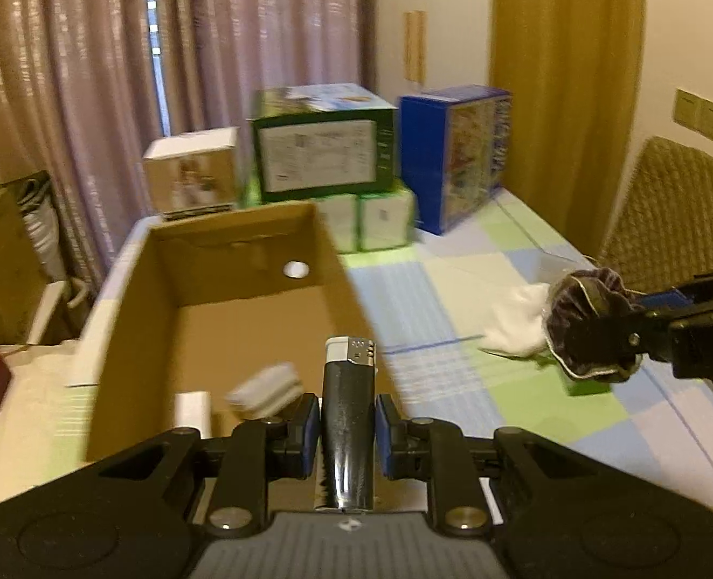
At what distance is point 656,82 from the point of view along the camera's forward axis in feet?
2.44

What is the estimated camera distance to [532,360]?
1.466 ft

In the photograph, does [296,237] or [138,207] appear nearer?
[296,237]

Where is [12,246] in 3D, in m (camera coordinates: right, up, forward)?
(-1.082, 0.150, 0.920)

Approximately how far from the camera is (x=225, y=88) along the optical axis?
52.25 inches

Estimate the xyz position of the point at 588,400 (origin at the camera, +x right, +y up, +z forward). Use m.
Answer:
(0.263, -0.123, 0.389)

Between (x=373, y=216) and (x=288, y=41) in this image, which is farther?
(x=288, y=41)

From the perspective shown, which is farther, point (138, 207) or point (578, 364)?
point (138, 207)

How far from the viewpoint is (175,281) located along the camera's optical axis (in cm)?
50.0

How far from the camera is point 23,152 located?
1.19m

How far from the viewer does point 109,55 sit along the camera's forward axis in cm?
111.3

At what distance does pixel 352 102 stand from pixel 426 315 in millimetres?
324

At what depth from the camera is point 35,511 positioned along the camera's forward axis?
0.152ft

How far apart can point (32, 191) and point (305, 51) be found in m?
1.17

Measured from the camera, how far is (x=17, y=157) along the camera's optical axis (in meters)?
1.20

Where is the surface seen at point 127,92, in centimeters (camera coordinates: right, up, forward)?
(-85.2, 75.3, 120.7)

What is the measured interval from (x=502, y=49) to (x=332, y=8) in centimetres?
88.3

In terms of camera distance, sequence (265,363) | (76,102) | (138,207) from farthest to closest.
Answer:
(138,207), (76,102), (265,363)

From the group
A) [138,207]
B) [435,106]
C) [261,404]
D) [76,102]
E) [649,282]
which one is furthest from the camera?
[138,207]

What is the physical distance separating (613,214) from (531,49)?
58.0cm

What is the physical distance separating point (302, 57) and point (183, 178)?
1.09 meters

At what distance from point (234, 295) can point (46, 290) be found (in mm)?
1116

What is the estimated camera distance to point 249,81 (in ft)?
4.40
